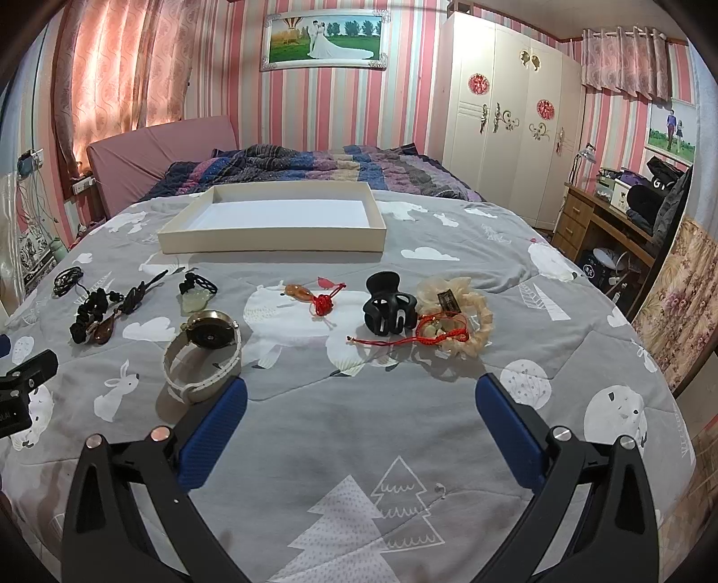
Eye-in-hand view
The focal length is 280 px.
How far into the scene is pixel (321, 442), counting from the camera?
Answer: Close to 160 mm.
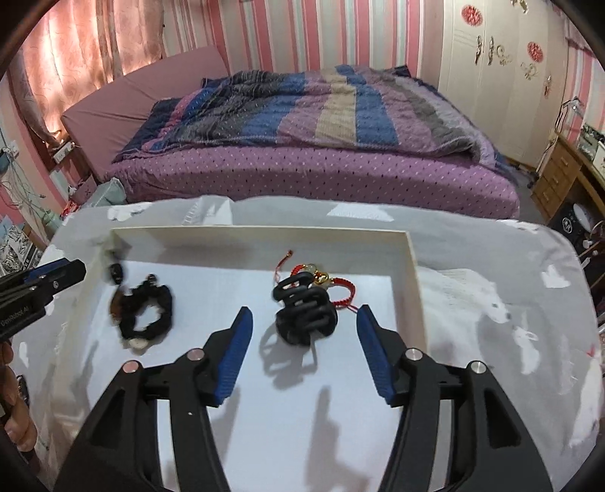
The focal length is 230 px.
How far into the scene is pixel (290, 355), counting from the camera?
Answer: Close to 162 mm.
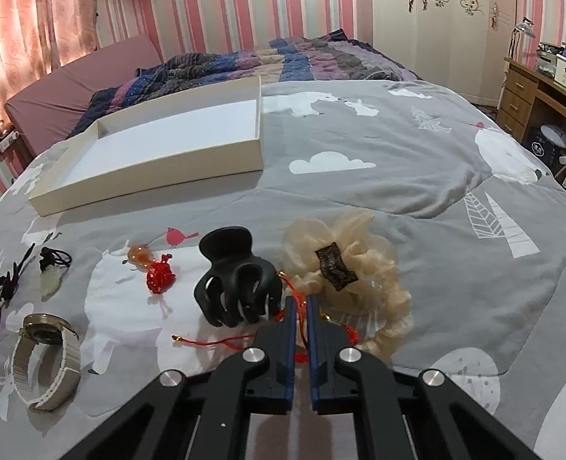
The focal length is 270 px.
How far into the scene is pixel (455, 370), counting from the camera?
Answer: Close to 113 mm.
